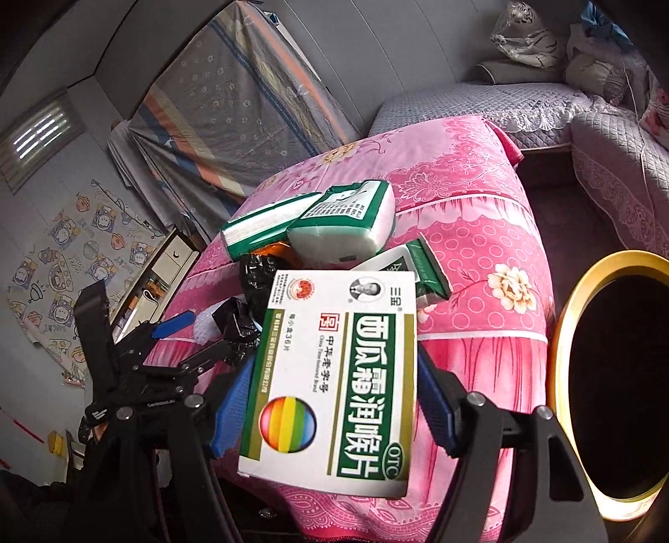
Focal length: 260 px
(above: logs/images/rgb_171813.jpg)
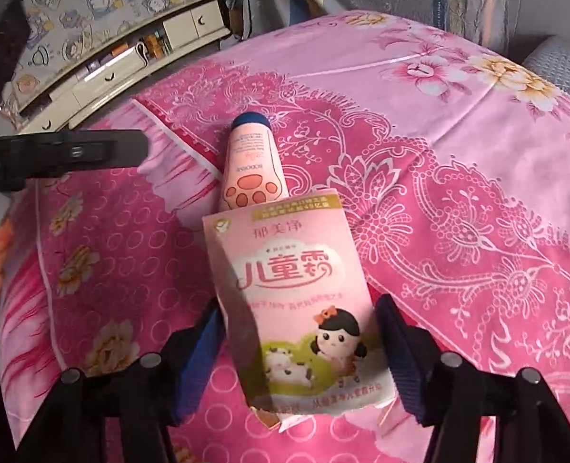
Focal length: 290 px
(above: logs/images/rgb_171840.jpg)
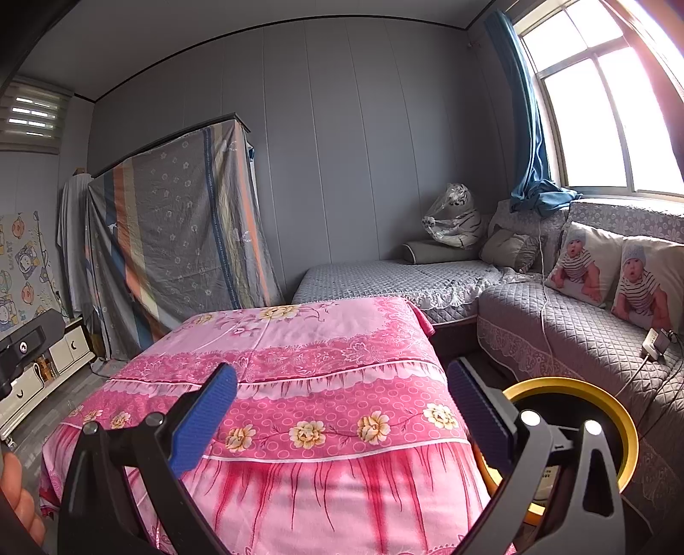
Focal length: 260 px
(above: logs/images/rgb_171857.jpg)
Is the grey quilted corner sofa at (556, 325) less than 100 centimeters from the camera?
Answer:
yes
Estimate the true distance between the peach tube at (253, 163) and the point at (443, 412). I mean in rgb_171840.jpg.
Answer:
17.7 centimeters
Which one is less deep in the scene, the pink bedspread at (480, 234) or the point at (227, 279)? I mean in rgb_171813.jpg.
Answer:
the pink bedspread at (480, 234)
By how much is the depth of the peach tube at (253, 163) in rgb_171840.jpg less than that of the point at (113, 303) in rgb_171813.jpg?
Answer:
151.4 centimeters
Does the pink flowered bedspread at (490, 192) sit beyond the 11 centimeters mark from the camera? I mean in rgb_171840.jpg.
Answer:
yes
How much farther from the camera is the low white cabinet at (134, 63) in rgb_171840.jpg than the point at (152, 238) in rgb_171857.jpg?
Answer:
23.9 centimeters
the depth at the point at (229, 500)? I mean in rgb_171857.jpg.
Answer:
18.5 centimeters
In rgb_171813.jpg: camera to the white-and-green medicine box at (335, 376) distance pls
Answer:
9.2 centimeters
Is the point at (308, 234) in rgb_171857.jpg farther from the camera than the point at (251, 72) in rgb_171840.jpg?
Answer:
yes
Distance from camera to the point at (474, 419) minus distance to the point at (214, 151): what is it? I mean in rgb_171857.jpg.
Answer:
-127.7 centimeters
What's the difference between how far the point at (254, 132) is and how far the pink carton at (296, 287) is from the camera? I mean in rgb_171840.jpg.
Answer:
9.1 centimeters
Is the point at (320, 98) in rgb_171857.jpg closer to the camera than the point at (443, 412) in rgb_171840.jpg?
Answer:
no
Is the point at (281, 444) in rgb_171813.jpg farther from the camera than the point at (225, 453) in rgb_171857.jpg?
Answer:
no
